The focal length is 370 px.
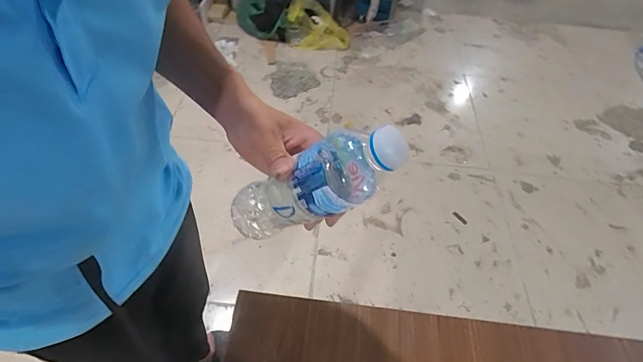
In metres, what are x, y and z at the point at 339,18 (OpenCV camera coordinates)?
(0.122, -1.066, 2.437)

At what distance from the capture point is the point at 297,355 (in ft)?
1.489

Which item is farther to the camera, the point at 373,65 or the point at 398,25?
the point at 398,25

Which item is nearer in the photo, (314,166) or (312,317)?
(314,166)

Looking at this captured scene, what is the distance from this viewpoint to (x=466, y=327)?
0.489 meters

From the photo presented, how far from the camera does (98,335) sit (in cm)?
59.7

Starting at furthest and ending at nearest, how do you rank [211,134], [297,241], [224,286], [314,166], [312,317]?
[211,134], [297,241], [224,286], [312,317], [314,166]

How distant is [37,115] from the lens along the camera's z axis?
0.223 meters

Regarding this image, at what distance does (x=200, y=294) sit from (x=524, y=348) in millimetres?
706

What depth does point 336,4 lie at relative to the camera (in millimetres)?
2387

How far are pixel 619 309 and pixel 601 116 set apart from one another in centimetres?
111.0

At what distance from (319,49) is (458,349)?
6.828 ft

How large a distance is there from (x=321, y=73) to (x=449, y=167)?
0.932m

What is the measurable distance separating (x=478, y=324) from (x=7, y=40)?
0.550 metres

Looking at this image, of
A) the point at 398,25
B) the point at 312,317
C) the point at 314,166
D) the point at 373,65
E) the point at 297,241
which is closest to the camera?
the point at 314,166

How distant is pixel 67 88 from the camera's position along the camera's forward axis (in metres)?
0.235

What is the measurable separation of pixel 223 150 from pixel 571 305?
1.621 metres

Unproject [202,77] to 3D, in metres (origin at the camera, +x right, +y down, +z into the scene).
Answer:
(-0.134, -0.116, 0.416)

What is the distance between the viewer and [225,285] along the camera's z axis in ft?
4.525

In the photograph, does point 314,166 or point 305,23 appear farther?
point 305,23

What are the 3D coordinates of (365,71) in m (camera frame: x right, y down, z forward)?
(0.256, -0.639, 2.156)

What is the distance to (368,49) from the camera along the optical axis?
7.421 feet

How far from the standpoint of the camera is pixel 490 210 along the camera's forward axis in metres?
1.642
